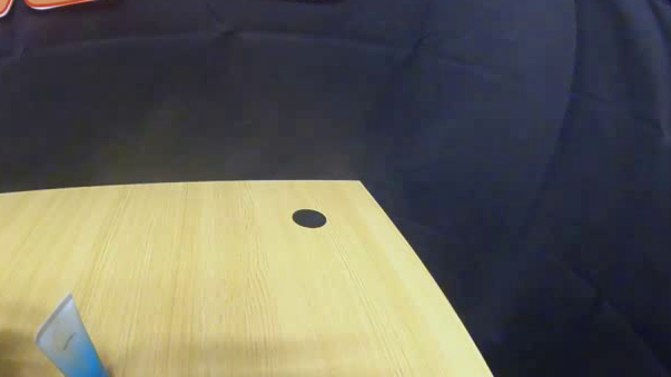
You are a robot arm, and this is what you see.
the surface at (325, 339) distance to camera = 0.363 m
range to the surface at (499, 202) = 0.698 m
est. distance the surface at (501, 175) to the surface at (513, 214) = 0.094 m
the surface at (179, 198) camera depth = 0.572 m
straight-line distance the surface at (179, 198) to the surface at (352, 236) = 0.299 m
